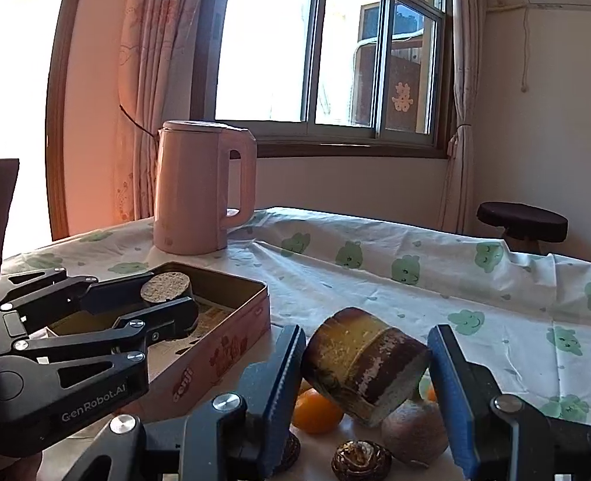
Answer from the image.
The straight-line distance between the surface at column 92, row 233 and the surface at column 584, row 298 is 0.795 m.
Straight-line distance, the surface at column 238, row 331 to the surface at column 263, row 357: 0.035 m.
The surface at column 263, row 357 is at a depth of 0.328 m.
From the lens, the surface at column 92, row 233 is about 0.586 m away.
